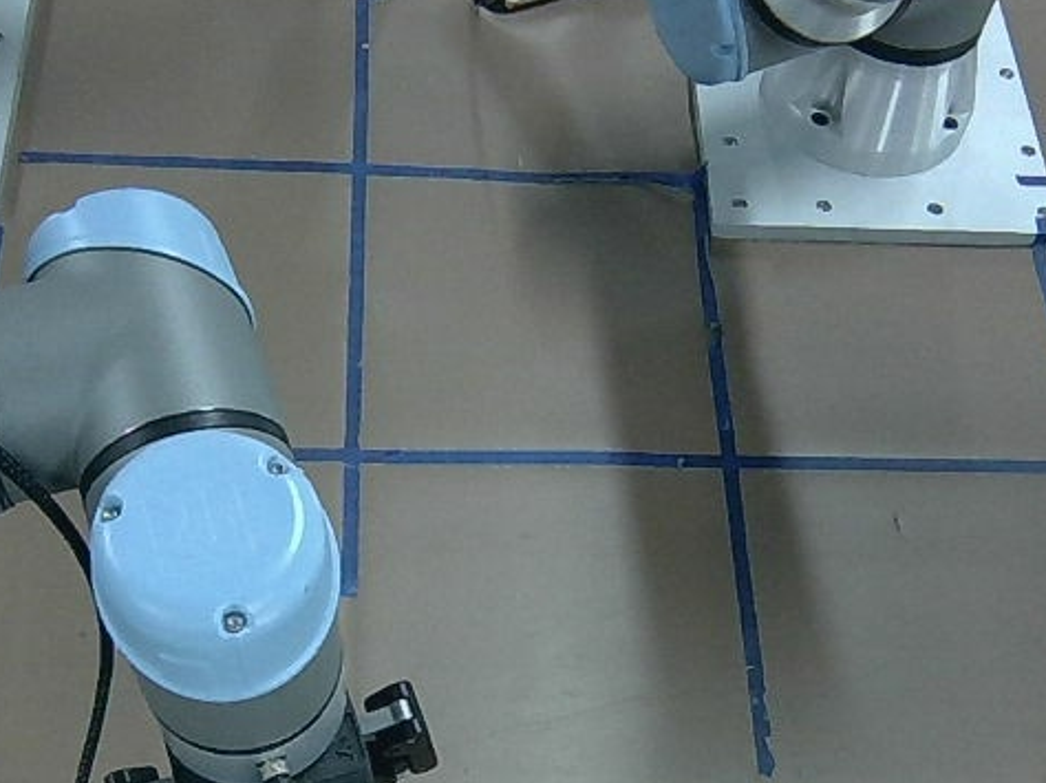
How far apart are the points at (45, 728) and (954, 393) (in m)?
0.620
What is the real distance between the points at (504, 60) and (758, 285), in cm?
27.1
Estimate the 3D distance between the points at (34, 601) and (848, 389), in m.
0.538
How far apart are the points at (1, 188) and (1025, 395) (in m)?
0.710
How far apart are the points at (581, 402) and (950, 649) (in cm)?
27.8
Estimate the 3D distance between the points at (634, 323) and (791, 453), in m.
0.140
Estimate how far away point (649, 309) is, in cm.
104.3
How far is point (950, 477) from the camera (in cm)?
98.7
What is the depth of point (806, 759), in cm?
88.0
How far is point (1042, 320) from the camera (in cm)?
104.7
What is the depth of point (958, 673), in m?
0.915
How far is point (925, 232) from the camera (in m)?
1.082
